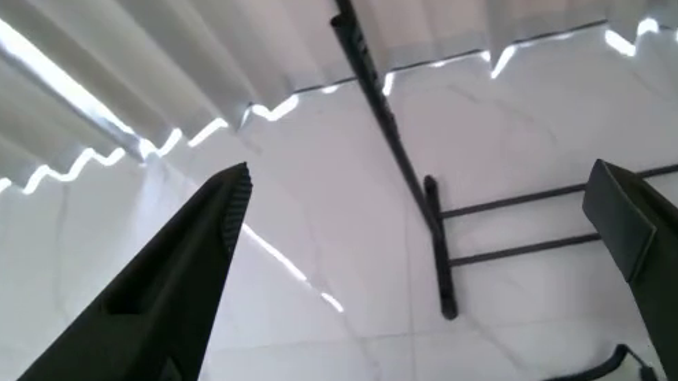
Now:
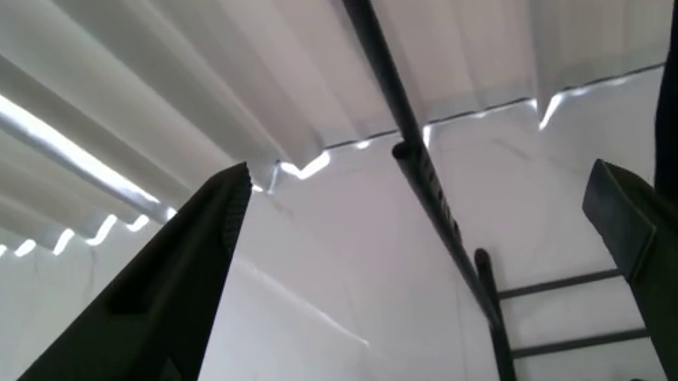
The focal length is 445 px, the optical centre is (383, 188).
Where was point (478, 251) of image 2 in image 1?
[427, 178]
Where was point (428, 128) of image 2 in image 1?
[390, 75]
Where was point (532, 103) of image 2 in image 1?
[485, 54]
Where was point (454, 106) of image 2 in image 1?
[414, 54]
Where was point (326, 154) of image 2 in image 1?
[295, 97]
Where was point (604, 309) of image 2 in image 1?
[535, 224]
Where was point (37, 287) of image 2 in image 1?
[12, 218]
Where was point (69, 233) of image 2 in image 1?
[43, 170]
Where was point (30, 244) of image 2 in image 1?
[4, 184]
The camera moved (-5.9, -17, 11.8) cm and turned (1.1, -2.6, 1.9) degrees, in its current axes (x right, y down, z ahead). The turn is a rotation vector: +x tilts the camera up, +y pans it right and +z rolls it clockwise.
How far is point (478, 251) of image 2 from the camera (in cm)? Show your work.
Match in image 1: (427, 178)
Lens distortion: small
Corrected for the turn = (427, 178) rotated by (-1.1, 2.6, -1.9) degrees = (447, 185)
Parallax in y = 185 − 251 = -66 px
Pixels from centre = 185 − 188 = -3 px
Depth = (focal length × move down − pixels from centre × move ahead) ÷ parallax = (445 × (-17) − (-3) × 11.8) ÷ (-66) = (-7565 − (-35.4)) ÷ (-66) = -7529.6 ÷ (-66) = 114.1 cm
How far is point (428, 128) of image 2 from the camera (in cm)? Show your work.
Match in image 1: (390, 75)
Lens distortion: small
Corrected for the turn = (390, 75) rotated by (-1.1, 2.6, -1.9) degrees = (407, 83)
Parallax in y = 83 − 128 = -45 px
Pixels from centre = 83 − 188 = -105 px
Depth = (focal length × move down − pixels from centre × move ahead) ÷ parallax = (445 × (-17) − (-105) × 11.8) ÷ (-45) = (-7565 − (-1239)) ÷ (-45) = -6326 ÷ (-45) = 140.6 cm
